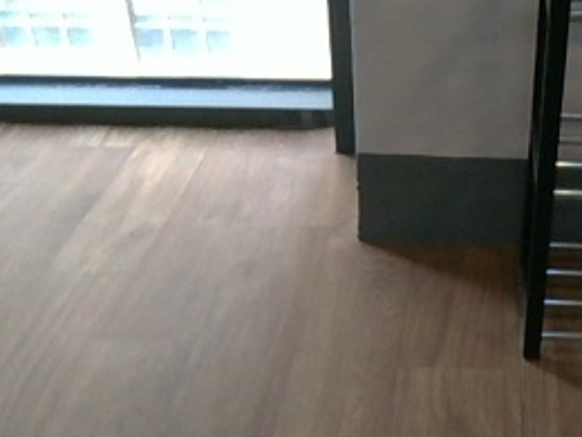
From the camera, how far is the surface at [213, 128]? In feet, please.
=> 5.2 feet.
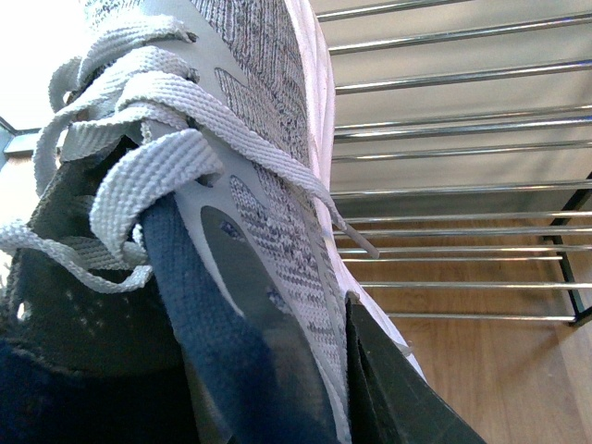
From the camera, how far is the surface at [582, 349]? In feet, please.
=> 1.9 feet.
